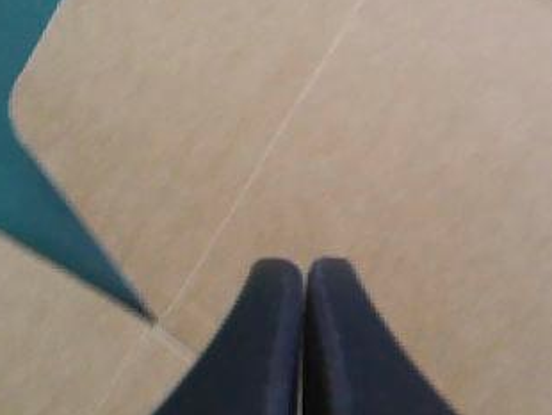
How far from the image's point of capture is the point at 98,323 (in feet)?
1.155

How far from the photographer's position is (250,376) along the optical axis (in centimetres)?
9.0

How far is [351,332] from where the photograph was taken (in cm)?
9.9

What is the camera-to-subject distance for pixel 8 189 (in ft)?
1.230

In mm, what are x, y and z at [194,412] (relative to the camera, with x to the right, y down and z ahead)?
(-7, 18, 84)

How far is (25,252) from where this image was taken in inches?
14.28

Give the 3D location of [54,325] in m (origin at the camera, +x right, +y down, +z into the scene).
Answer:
(-0.086, 0.045, 0.355)

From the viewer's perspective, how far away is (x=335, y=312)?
0.339ft

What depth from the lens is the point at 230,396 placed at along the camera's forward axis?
0.285ft

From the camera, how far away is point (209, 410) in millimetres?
85

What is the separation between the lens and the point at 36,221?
37.2 cm
